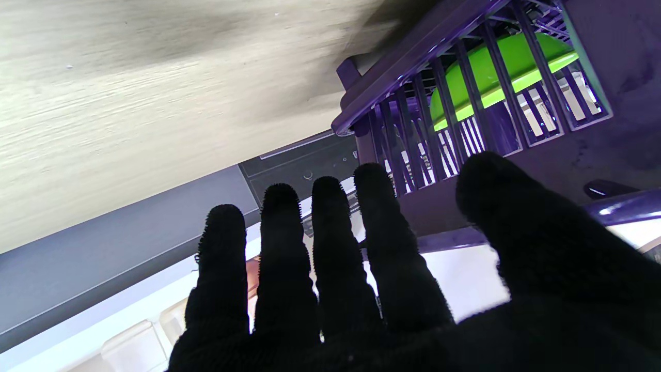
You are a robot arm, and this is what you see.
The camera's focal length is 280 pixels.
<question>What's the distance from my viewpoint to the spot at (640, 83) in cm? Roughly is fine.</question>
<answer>12 cm</answer>
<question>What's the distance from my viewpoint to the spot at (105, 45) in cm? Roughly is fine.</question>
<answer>15 cm</answer>
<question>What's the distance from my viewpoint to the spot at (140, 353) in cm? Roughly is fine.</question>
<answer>40 cm</answer>
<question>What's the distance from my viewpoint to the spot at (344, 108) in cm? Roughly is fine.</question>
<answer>29 cm</answer>
